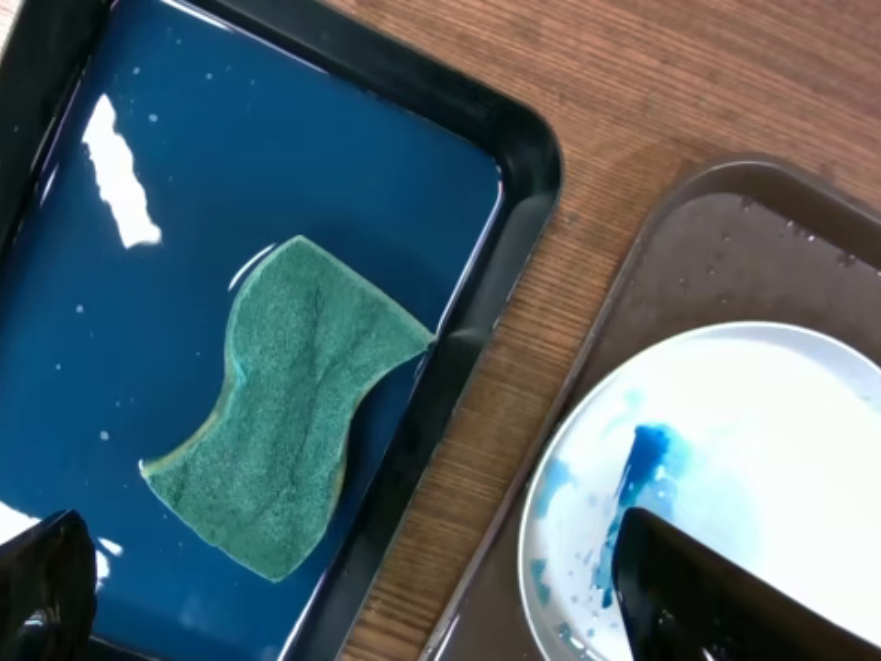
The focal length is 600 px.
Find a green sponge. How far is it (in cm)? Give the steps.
Location: (320, 336)
Opposite edges: (208, 541), (358, 276)
Size in pixels = sqrt((358 - 208)^2 + (541 - 276)^2) = 305 px
Physical size ≈ 11.2 cm
Distance from the camera = focal length * physical size / size in pixels = 600 * 11.2 / 305 = 22.0 cm
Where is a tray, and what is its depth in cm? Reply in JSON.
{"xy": [760, 248], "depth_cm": 25.6}
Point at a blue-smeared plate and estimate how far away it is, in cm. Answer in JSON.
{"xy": [747, 432], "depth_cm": 26.0}
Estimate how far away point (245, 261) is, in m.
0.241
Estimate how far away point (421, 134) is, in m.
0.239
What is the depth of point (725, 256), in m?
0.255
